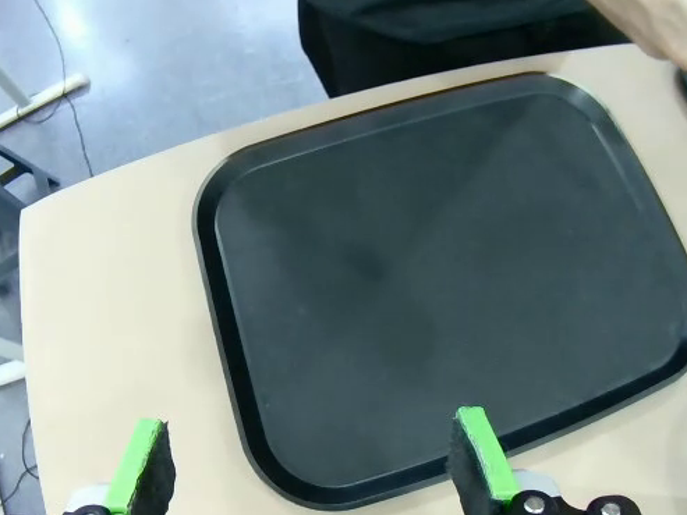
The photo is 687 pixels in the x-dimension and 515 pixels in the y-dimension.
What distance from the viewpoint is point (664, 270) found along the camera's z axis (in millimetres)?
331

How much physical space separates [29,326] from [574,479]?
0.419 meters

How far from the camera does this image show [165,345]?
0.335m

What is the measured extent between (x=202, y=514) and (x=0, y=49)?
230.3 cm

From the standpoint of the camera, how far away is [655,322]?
1.042ft

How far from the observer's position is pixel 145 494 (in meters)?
0.102

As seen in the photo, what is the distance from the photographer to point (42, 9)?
5.933ft

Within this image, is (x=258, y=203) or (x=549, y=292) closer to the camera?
(x=549, y=292)

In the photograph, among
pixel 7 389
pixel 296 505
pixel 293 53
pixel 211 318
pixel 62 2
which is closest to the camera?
pixel 296 505

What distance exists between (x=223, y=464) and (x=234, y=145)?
0.241 metres

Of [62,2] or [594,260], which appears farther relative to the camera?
[62,2]

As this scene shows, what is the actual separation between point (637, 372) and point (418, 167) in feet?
0.716

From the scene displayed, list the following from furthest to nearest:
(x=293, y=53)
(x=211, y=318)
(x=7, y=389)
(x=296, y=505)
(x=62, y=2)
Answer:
(x=62, y=2) → (x=293, y=53) → (x=7, y=389) → (x=211, y=318) → (x=296, y=505)

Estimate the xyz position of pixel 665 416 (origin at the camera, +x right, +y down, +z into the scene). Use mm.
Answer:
(231, 108, 295)

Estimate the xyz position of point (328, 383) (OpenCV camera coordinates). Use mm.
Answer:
(-9, 81, 317)

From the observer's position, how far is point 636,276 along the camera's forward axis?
33.1 cm

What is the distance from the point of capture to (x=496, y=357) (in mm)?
317

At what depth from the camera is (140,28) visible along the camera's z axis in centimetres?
168.1

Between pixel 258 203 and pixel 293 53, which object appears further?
pixel 293 53

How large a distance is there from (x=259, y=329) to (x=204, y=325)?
4.1 cm

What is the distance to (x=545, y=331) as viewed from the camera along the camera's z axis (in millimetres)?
321

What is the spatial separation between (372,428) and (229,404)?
96mm

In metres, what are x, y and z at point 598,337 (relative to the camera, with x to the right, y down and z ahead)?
(0.177, 0.053, 0.317)
